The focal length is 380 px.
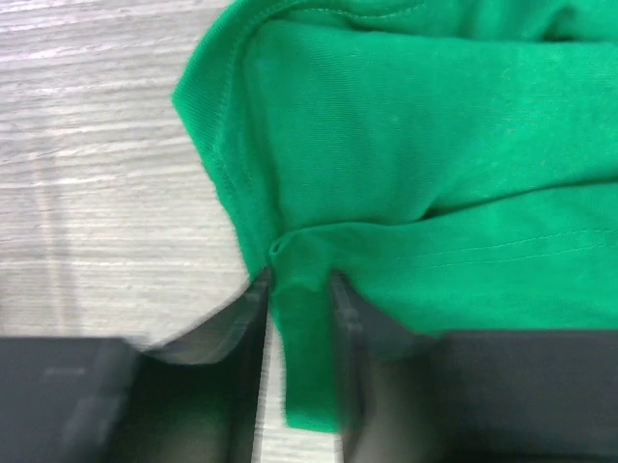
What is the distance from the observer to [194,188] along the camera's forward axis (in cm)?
15.4

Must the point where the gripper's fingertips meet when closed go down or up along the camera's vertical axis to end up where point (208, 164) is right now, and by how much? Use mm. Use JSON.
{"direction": "up", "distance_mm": 44}

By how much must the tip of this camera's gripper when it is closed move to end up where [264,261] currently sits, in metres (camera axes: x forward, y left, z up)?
(0.002, 0.015, 0.007)

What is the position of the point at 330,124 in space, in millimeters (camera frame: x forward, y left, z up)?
(134, -7, 38)

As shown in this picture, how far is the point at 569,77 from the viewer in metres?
0.118

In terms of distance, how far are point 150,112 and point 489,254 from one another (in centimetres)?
14.0

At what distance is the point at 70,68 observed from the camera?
0.489 feet

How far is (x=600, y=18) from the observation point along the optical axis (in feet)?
0.381

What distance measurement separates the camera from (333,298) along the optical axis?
0.116m

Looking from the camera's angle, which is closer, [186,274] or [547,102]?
[547,102]

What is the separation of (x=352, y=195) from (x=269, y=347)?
3.01 inches

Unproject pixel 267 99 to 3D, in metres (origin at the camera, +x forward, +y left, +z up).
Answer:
(0.136, 0.015, 0.048)

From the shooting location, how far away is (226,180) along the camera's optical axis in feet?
0.460

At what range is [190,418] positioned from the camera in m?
0.053

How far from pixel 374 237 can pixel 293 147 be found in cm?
4.5

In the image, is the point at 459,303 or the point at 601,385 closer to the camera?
the point at 601,385

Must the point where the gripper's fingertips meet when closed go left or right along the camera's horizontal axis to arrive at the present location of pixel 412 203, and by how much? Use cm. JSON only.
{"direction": "right", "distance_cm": 4.0}

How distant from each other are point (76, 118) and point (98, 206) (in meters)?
0.037

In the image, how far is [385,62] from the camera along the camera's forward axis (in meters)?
0.124

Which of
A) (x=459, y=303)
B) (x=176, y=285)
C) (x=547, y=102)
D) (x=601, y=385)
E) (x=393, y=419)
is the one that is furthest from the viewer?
(x=176, y=285)

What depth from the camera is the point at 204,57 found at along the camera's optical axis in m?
0.126

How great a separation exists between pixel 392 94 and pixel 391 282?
68 millimetres

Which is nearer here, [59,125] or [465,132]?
[465,132]

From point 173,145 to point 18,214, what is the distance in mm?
83

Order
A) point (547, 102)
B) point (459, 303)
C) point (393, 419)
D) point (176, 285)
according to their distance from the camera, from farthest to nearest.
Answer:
point (176, 285)
point (459, 303)
point (547, 102)
point (393, 419)

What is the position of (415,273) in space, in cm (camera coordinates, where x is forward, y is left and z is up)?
(14.3, -4.0, -1.5)

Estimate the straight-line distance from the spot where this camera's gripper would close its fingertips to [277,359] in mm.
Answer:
42
